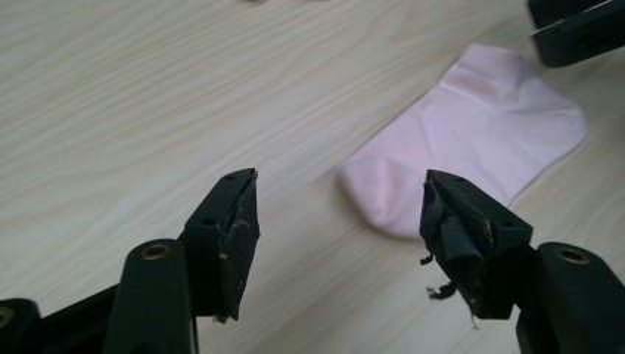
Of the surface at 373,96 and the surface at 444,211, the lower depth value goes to the surface at 444,211.
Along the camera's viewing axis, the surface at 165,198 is 0.17 m out.
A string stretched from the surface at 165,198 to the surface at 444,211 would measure 0.14 m.
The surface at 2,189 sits 0.17 m from the camera.
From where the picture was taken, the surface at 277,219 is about 0.17 m away.
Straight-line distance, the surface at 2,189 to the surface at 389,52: 0.24 m.
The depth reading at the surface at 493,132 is 0.20 m.
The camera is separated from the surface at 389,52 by 0.22 m.
